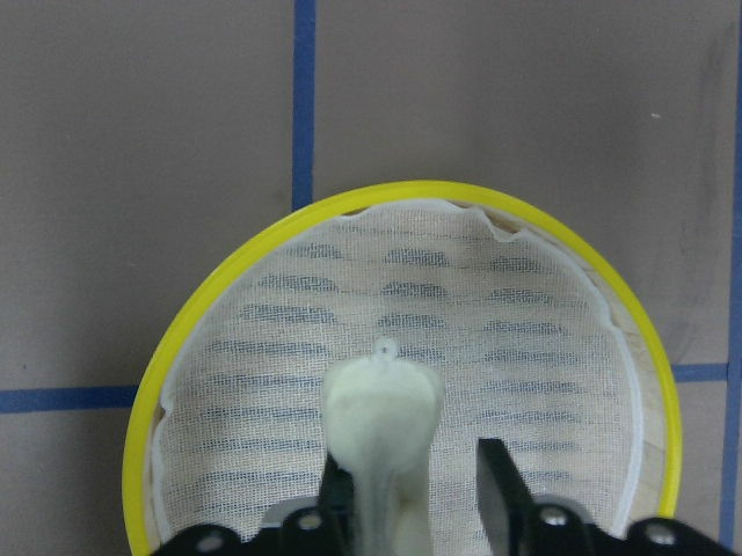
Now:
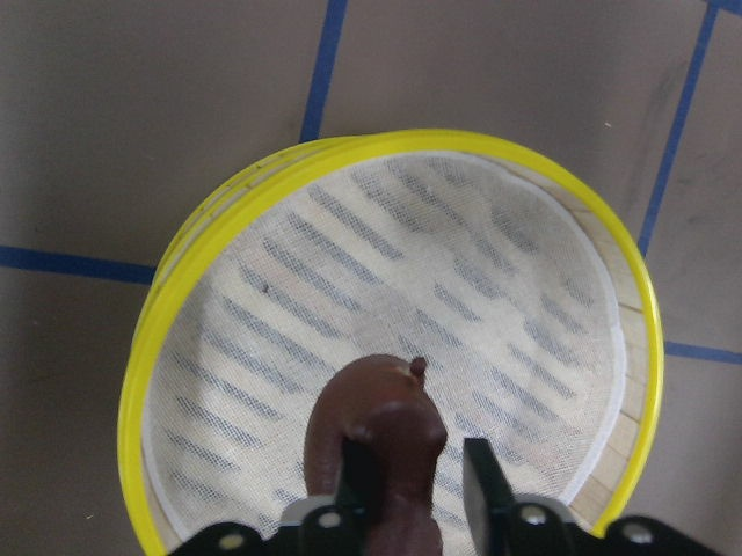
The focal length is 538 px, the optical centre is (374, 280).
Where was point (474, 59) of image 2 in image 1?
[474, 79]
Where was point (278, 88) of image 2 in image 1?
[257, 161]
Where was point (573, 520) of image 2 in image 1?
on the gripper
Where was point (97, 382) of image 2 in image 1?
[115, 527]
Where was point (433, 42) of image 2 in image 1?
[421, 71]
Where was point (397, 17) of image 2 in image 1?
[374, 55]
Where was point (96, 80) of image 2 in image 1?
[62, 196]
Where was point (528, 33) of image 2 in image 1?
[531, 35]
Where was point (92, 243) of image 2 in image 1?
[84, 371]
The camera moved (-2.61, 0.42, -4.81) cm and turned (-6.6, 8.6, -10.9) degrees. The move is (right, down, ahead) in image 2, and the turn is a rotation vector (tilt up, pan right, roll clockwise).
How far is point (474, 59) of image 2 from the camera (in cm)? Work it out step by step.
In image 1: (474, 79)
Lens distortion: small
With the camera's turn undone = (474, 79) rotated by (6.6, -8.6, 10.9) degrees = (438, 27)
Disparity in x = 438 - 474 = -36 px
Pixels from centre = 438 - 374 = 64 px
Depth = (focal length * move right - pixels from centre * move ahead) / disparity = (538 * (-2.61) - 64 * (-4.81)) / (-36) = (-1404.18 - (-307.84)) / (-36) = -1096.34 / (-36) = 30.5 cm
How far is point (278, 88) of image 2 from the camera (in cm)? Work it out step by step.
In image 1: (257, 161)
Lens distortion: small
With the camera's turn undone = (257, 161) rotated by (6.6, -8.6, 10.9) degrees = (197, 58)
Disparity in x = 197 - 278 = -81 px
Pixels from centre = 197 - 374 = -177 px
Depth = (focal length * move right - pixels from centre * move ahead) / disparity = (538 * (-2.61) - (-177) * (-4.81)) / (-81) = (-1404.18 - 851.37) / (-81) = -2255.55 / (-81) = 27.8 cm
